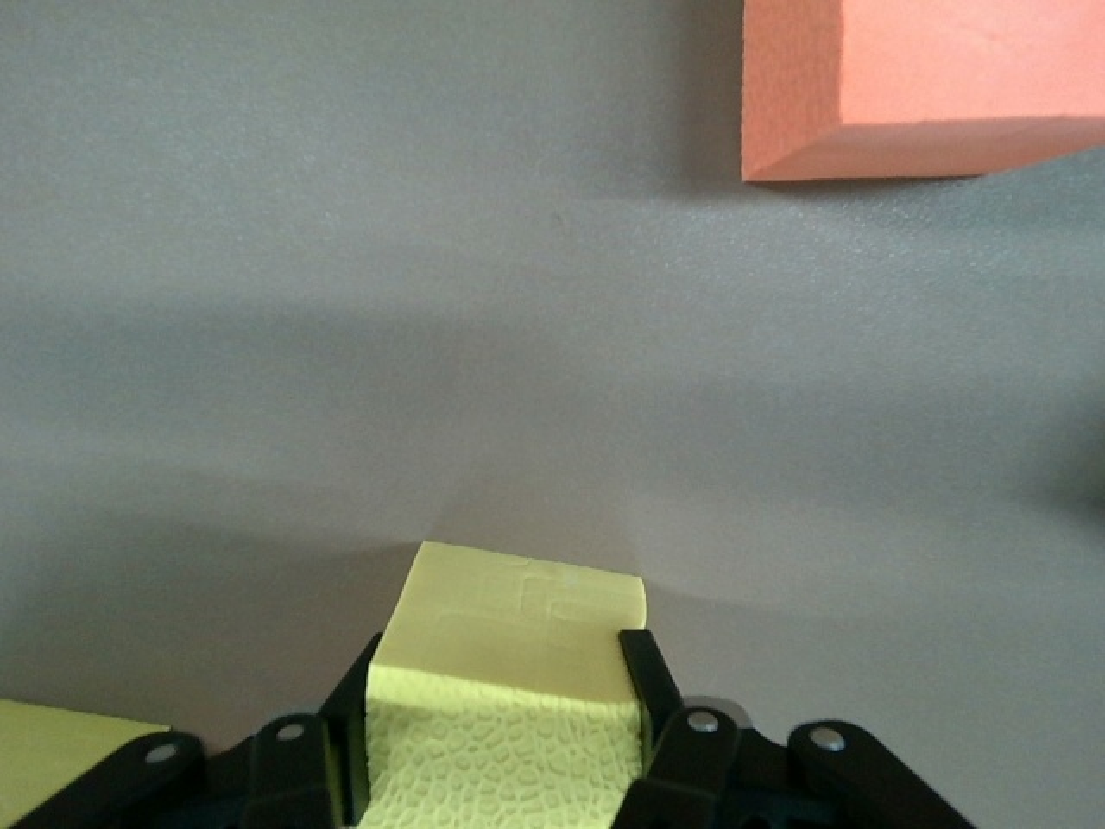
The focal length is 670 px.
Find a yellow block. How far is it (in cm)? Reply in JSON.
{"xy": [505, 712], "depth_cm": 12.1}
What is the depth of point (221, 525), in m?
0.182
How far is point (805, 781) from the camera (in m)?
0.102
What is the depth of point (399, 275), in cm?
16.9
